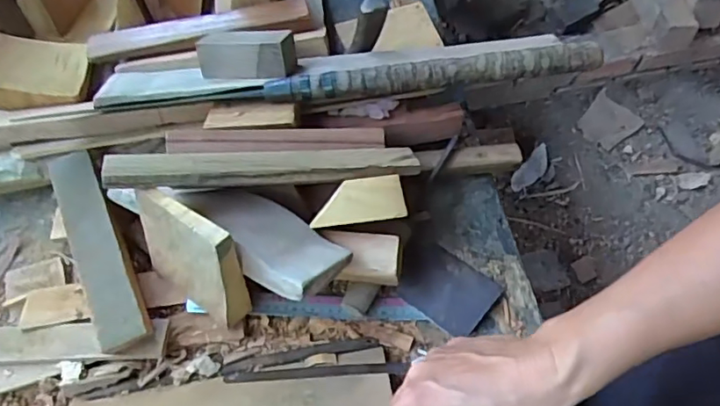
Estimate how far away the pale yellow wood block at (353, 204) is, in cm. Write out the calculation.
Endpoints: (310, 222), (407, 210)
Physical size ≈ 10.2 cm
Size in pixels = √((407 - 310)² + (222 - 210)²) = 98 px
Focal length ≈ 550 px
Distance = focal length × physical size / size in pixels = 550 × 10.2 / 98 = 57.2 cm
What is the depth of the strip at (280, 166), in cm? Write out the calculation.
Endpoints: (100, 172), (420, 164)
Physical size ≈ 33.0 cm
Size in pixels = √((420 - 100)² + (172 - 164)²) = 320 px
Distance = focal length × physical size / size in pixels = 550 × 33.0 / 320 = 56.7 cm
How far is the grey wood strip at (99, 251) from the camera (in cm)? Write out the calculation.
Endpoints: (68, 154), (128, 345)
Physical size ≈ 21.6 cm
Size in pixels = √((128 - 68)² + (345 - 154)²) = 200 px
Distance = focal length × physical size / size in pixels = 550 × 21.6 / 200 = 59.4 cm
